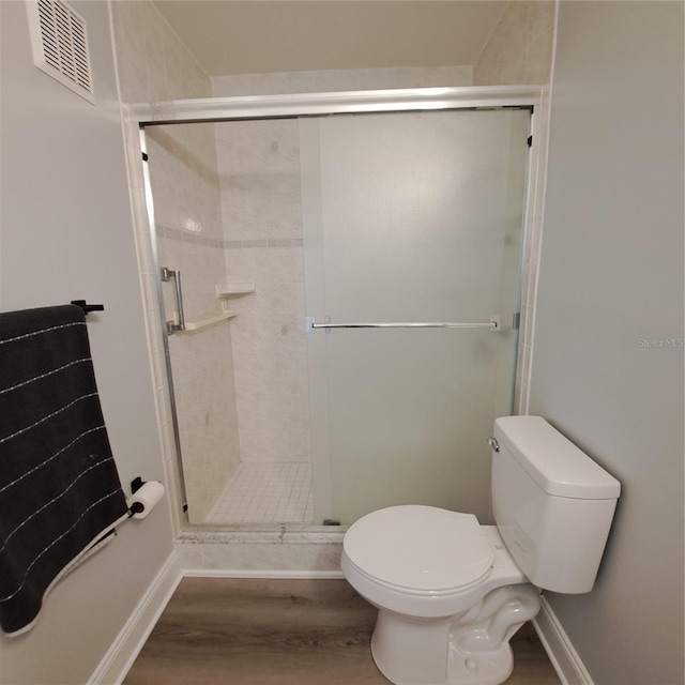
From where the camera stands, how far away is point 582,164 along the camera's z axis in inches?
40.8

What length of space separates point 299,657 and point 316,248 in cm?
148

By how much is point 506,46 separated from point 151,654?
274cm

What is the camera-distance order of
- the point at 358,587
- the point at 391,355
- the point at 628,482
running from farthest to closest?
1. the point at 391,355
2. the point at 358,587
3. the point at 628,482

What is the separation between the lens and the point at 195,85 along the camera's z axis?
1.80 meters

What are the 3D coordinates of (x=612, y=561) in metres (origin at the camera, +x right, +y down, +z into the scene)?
(0.72, 0.58, 0.92)

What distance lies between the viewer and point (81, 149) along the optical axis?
3.42ft

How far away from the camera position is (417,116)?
1289mm

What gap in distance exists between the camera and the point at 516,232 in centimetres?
136

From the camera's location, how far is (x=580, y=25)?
102 cm

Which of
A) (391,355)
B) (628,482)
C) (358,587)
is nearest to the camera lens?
(628,482)

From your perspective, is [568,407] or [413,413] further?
[413,413]

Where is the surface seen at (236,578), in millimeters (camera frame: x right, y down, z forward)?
(-478, 1059, 1555)

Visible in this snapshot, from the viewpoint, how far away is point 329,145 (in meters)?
1.31

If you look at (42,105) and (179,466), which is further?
(179,466)

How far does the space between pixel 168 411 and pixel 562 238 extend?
1.65 m

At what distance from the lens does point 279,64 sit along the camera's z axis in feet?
6.08

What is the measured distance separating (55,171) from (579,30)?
1554 millimetres

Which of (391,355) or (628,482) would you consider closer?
(628,482)

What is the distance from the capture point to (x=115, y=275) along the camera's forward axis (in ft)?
3.90

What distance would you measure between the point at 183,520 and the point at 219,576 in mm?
297

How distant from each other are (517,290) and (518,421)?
1.70 ft

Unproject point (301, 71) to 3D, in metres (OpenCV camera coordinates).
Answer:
(-0.23, -1.52, 1.94)
